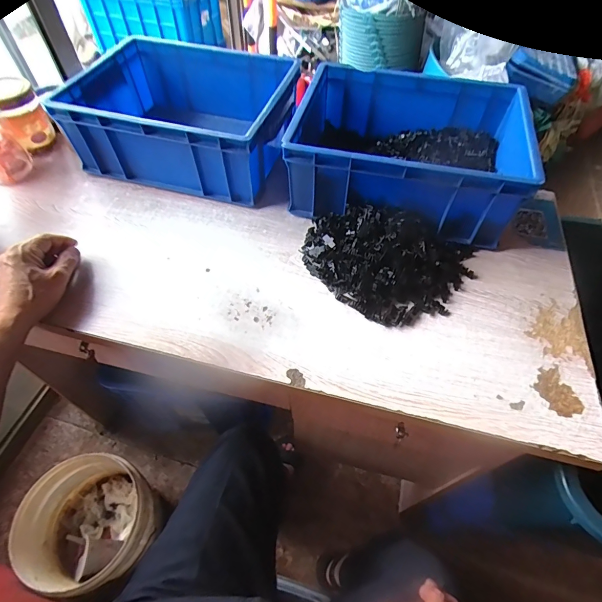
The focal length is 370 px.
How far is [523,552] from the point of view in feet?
3.14

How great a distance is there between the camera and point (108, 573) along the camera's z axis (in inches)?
30.38

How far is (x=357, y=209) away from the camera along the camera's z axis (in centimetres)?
56.2

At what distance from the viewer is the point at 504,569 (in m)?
0.96

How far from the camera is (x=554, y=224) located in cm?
60.0

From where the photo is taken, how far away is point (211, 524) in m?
0.52

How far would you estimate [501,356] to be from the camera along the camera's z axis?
1.508 ft

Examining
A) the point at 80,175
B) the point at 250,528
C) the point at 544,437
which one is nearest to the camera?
the point at 544,437

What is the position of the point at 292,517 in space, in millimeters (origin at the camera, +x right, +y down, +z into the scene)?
(-24, 606, 1043)

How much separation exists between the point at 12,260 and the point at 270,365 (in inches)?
14.03

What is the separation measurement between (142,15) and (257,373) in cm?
198.1

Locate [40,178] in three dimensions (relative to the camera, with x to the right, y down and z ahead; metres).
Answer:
(-0.489, -0.229, 0.698)

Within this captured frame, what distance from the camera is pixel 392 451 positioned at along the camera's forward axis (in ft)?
2.08

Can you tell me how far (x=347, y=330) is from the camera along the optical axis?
0.48m

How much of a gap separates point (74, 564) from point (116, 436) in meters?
0.34

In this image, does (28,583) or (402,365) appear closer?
(402,365)

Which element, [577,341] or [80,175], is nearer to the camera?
[577,341]

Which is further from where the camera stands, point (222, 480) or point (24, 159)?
point (24, 159)

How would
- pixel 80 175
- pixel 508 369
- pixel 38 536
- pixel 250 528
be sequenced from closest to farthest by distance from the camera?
pixel 508 369, pixel 250 528, pixel 80 175, pixel 38 536

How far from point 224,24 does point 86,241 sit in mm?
1921

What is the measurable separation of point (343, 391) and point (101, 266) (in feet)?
1.32

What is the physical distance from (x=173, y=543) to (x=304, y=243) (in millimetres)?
459

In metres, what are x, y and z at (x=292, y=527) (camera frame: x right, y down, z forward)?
(-0.025, 0.623, 1.026)
